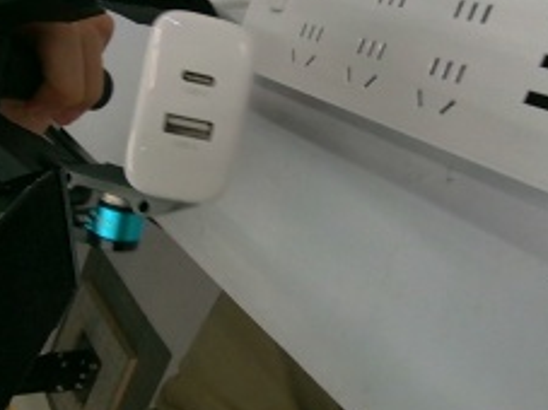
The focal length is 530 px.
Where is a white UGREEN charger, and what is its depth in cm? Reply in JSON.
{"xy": [196, 68], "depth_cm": 12.9}
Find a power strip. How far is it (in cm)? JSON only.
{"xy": [505, 47], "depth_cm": 19.8}
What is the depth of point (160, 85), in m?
0.129
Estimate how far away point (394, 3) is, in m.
0.238
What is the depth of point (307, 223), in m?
0.289
